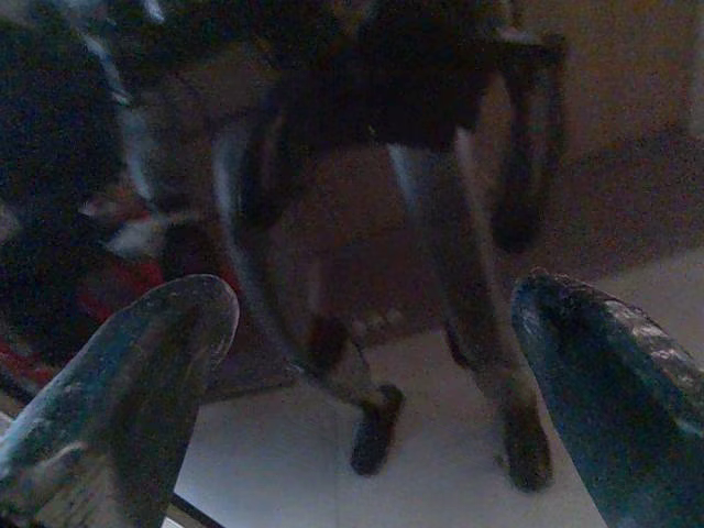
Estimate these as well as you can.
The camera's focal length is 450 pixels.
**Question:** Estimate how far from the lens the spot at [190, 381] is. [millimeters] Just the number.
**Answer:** 80

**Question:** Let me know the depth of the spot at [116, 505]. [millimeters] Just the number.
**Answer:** 62

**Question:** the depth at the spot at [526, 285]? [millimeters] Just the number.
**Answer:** 95

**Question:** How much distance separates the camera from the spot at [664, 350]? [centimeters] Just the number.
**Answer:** 6

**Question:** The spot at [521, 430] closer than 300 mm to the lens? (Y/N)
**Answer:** N

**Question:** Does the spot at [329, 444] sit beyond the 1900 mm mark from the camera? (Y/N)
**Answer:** N

